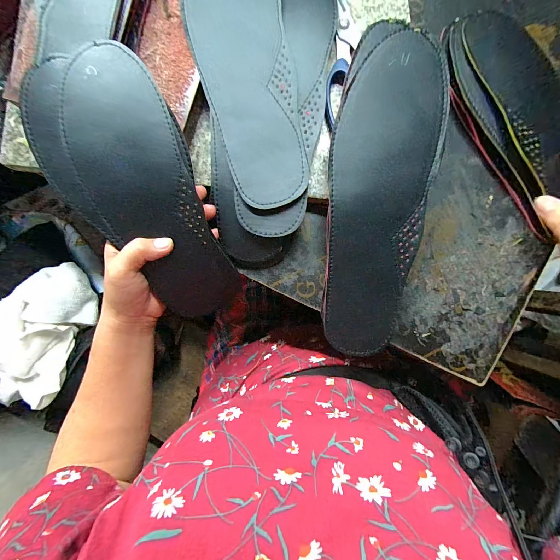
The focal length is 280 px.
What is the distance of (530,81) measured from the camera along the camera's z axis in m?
0.277

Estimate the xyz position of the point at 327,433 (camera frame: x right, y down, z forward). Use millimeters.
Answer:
(40, 129, 238)

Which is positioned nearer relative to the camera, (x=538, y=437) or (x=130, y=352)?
(x=130, y=352)

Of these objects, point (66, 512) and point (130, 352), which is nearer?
point (66, 512)

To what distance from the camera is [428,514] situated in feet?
0.631

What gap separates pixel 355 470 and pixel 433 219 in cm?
23.8

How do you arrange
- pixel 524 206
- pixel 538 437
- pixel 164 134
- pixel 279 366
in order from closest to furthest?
pixel 164 134
pixel 524 206
pixel 279 366
pixel 538 437

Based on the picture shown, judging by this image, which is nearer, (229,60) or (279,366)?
(229,60)

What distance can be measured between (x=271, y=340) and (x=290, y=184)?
0.235m

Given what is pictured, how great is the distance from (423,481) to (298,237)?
229 millimetres

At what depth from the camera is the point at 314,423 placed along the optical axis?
24.5 cm

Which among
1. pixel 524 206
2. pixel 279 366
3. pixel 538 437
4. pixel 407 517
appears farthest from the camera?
pixel 538 437

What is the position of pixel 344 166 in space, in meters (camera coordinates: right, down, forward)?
(0.058, -0.102, 0.254)

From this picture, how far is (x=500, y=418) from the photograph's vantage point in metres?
0.727

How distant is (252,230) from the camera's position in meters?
0.266

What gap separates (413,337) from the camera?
0.286 meters

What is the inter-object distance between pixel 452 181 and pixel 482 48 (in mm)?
124

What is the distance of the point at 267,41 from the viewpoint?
0.258 m

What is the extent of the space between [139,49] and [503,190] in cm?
37.4

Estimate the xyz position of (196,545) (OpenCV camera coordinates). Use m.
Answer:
(-0.048, 0.151, 0.161)

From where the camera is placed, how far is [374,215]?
0.262 m

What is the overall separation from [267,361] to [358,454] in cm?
17.1

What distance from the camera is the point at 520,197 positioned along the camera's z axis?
27.2 centimetres
